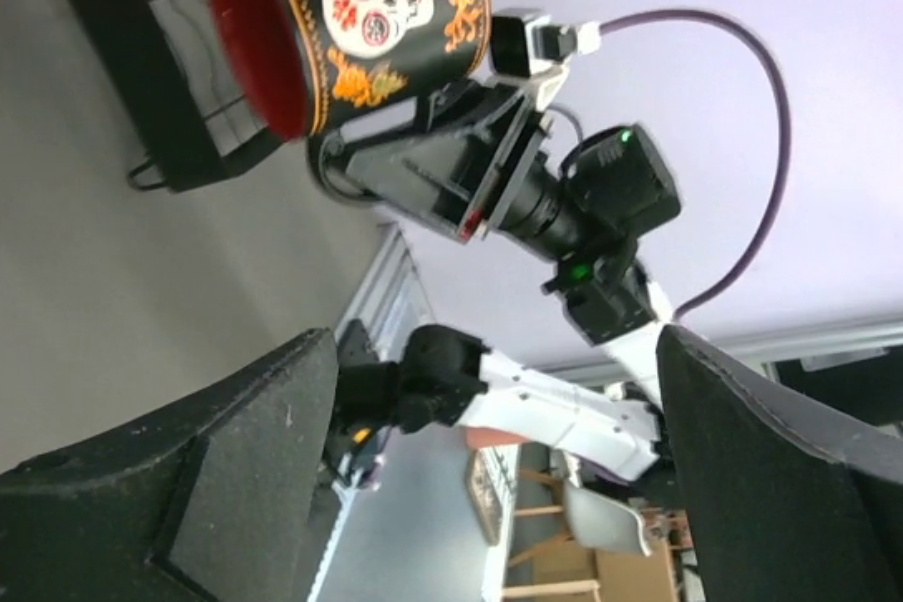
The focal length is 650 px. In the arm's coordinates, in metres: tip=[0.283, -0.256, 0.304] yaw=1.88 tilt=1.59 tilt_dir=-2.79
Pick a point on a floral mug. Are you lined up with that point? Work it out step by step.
Floral mug: pixel (349, 15)
Where the gripper would land if lowered straight down: left of the picture
Offset right in the picture: about -0.009 m, after correcting for the viewing angle (in raw pixels, the point is right of the landing spot)
Offset up in the picture: about 0.183 m
Picture right, in the arm's axes = (cos(yaw), sin(yaw)) = (cos(1.88), sin(1.88)) = (-0.304, 0.953)
Picture up, in the arm's axes = (-sin(yaw), cos(yaw)) = (-0.953, -0.304)
Move = offset right * picture right + offset up * picture up = -0.009 * (-0.304, 0.953) + 0.183 * (-0.953, -0.304) = (-0.172, -0.064) m
New position = tip + move = (0.283, -0.256) + (-0.172, -0.064) = (0.111, -0.320) m
Distance to move = sqrt((-0.172)^2 + (-0.064)^2) = 0.184 m
Lined up (within 0.02 m)? 0.184 >= 0.02, so no
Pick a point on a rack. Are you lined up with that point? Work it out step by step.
Rack: pixel (141, 7)
Where the gripper would land if lowered straight down: left of the picture
Offset right in the picture: about -0.018 m, after correcting for the viewing angle (in raw pixels, the point is right of the landing spot)
Offset up in the picture: about 0.281 m
Picture right, in the arm's axes = (cos(yaw), sin(yaw)) = (cos(1.88), sin(1.88)) = (-0.304, 0.953)
Picture up, in the arm's axes = (-sin(yaw), cos(yaw)) = (-0.953, -0.304)
Move = offset right * picture right + offset up * picture up = -0.018 * (-0.304, 0.953) + 0.281 * (-0.953, -0.304) = (-0.262, -0.103) m
New position = tip + move = (0.283, -0.256) + (-0.262, -0.103) = (0.021, -0.359) m
Distance to move = sqrt((-0.262)^2 + (-0.103)^2) = 0.282 m
Lined up (within 0.02 m)? 0.282 >= 0.02, so no
